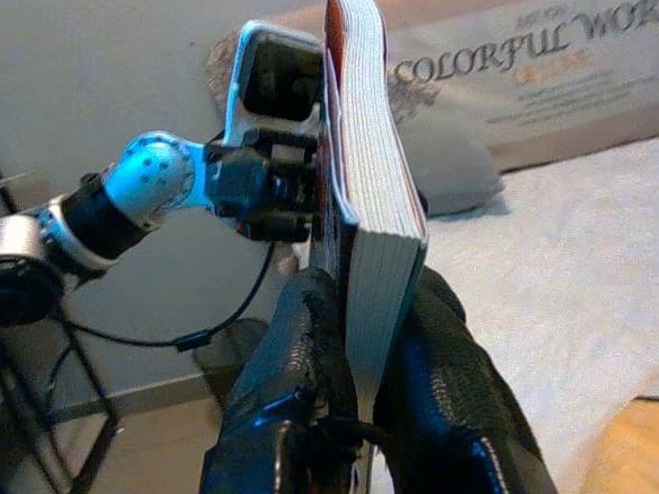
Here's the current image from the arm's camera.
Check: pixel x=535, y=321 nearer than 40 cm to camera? no
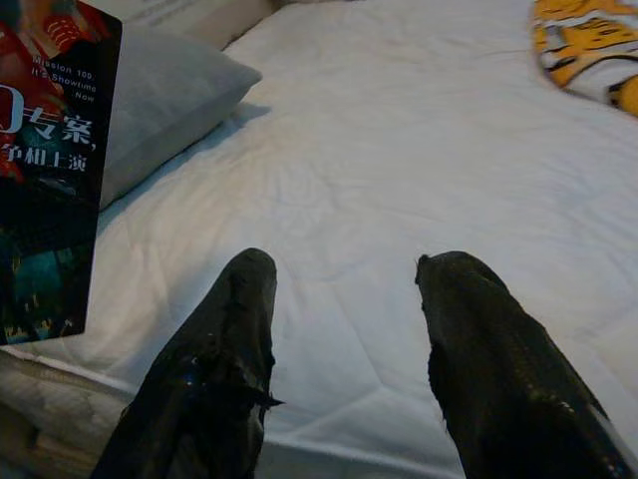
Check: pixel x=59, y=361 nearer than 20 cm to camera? no
